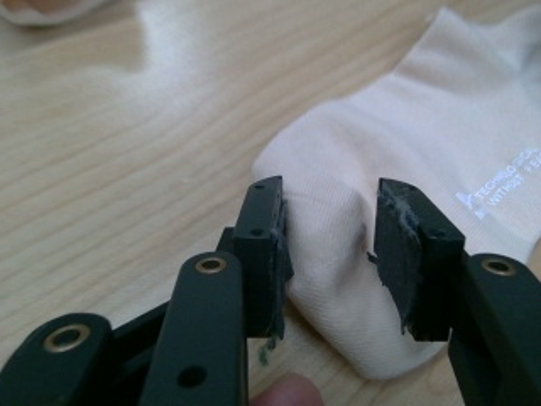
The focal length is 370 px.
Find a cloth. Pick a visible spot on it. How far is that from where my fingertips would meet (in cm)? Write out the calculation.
Where the fingertips would meet: pixel (325, 227), depth ≈ 11.4 cm
Cloth: pixel (467, 126), depth ≈ 13.6 cm
Forward = object depth - fingertip depth = 13.6 - 11.4 = 2.2 cm
Right of the fingertips ≈ 5.5 cm
Down from the fingertips ≈ -3.6 cm
Total distance = sqrt(forward^2 + right^2 + down^2) = sqrt(2.2^2 + 5.5^2 + (-3.6)^2) = 6.9 cm
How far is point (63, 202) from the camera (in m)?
0.119
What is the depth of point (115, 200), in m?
0.120
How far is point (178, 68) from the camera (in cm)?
15.3
